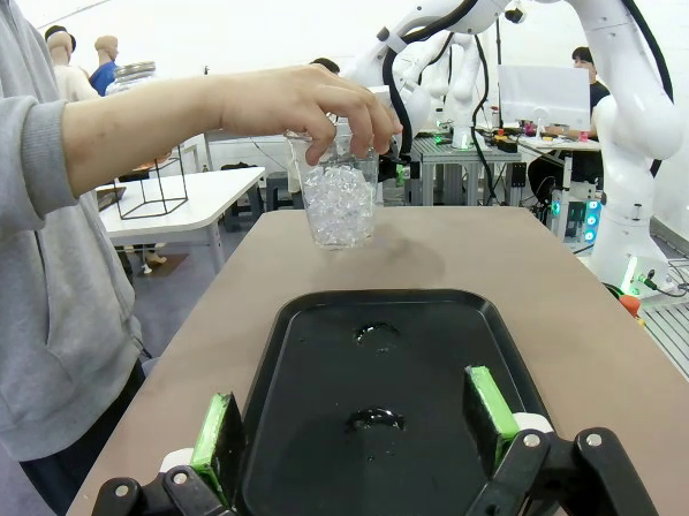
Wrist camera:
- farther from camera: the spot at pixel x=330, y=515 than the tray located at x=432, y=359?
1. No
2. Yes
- 1
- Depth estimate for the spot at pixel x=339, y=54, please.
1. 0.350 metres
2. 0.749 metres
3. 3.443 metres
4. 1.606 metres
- 3
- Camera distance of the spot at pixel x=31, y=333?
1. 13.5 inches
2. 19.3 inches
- 1
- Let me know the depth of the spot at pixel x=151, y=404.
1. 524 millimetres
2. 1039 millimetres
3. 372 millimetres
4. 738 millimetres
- 3
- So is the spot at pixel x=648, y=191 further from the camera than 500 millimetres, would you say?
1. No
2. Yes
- 2
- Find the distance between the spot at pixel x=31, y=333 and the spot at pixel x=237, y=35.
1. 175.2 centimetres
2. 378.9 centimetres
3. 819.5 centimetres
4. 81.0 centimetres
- 2
